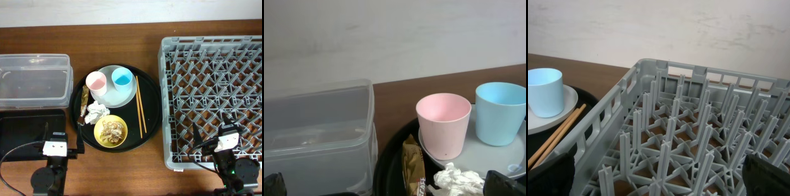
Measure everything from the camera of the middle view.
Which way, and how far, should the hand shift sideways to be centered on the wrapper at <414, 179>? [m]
Just about 0.036 metres to the right.

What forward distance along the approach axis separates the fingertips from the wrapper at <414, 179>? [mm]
That'd be 126 millimetres.

